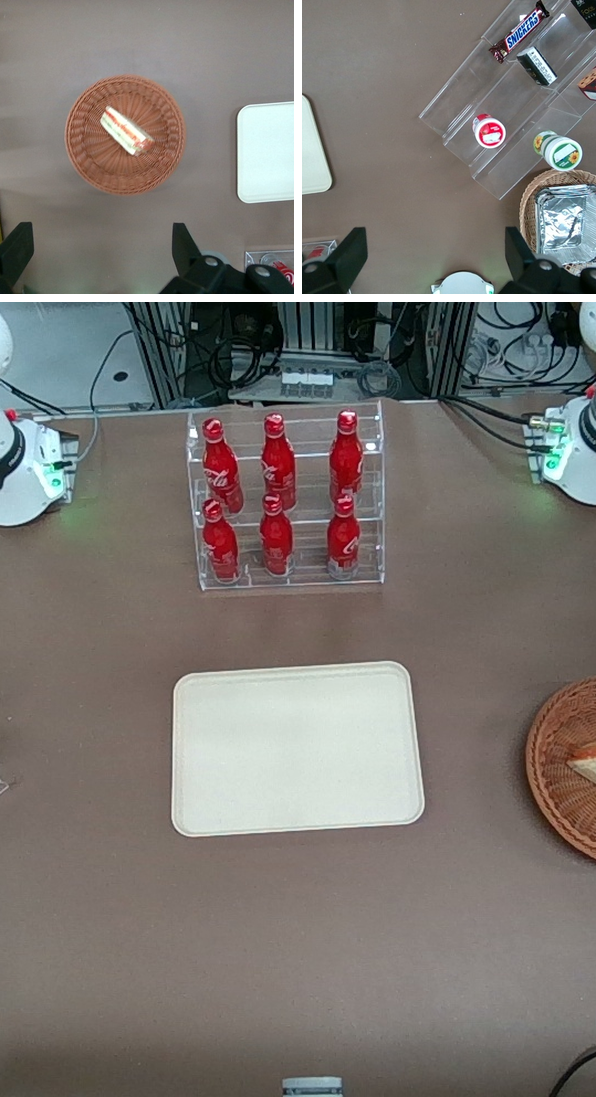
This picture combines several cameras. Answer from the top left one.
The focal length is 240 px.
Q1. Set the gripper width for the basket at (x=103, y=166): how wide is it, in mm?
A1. 292 millimeters

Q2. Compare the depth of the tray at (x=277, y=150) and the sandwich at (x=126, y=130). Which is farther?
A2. The tray

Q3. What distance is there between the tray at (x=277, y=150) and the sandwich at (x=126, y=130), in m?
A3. 0.421 meters

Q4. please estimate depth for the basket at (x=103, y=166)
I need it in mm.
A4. 633 millimeters

